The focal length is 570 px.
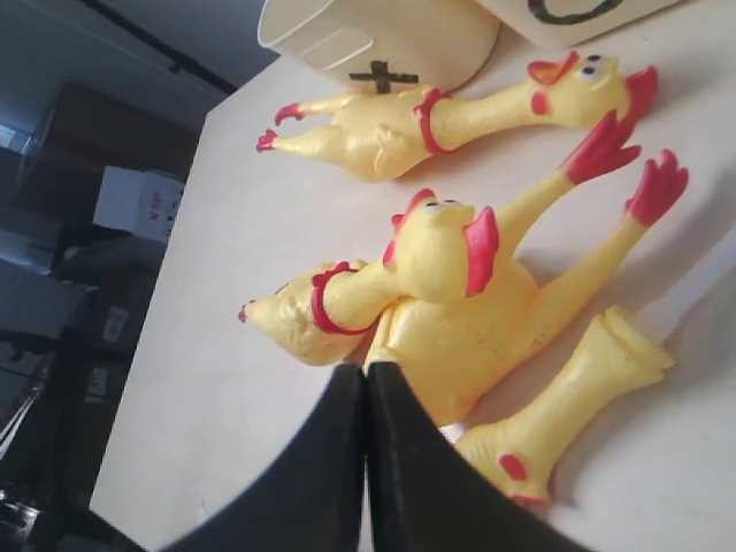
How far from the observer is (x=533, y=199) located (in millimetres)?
298

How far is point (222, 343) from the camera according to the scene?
2.286 feet

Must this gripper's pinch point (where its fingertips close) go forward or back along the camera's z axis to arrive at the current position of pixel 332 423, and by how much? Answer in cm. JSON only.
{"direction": "back", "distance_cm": 3.1}

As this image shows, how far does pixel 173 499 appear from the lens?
26.08 inches

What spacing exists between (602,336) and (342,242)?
1.033 ft

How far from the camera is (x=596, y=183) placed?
0.36 meters

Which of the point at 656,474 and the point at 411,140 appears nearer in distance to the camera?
the point at 656,474

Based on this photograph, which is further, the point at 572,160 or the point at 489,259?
the point at 572,160

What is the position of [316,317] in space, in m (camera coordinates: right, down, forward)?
(-0.033, 0.045, 0.383)

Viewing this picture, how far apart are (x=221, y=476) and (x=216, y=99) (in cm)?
136.1

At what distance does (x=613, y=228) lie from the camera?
1.108 ft

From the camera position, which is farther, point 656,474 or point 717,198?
point 717,198

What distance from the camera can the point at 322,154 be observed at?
486 mm

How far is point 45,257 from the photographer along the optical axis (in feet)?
7.21

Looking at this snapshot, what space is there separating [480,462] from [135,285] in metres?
1.77

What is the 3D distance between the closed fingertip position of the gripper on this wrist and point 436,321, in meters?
0.20

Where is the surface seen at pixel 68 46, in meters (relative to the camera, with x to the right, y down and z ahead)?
(-0.830, -0.573, 1.595)

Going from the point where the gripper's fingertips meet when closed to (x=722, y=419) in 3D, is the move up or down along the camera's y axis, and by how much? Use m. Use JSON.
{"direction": "down", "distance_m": 0.045}

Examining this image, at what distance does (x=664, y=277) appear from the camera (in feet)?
1.00

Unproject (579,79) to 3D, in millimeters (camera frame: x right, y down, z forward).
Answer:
(125, -101, 334)

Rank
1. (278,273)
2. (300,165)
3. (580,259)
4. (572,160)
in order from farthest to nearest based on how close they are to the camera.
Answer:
1. (300,165)
2. (278,273)
3. (580,259)
4. (572,160)

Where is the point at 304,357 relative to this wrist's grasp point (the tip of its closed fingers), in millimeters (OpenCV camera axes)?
(-47, 48, 312)

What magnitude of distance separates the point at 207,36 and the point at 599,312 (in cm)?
130.2

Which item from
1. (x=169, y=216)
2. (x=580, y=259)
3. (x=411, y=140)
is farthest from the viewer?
(x=169, y=216)

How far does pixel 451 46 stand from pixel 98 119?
1624 mm

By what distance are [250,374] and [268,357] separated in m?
0.04

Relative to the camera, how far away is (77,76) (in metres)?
1.75
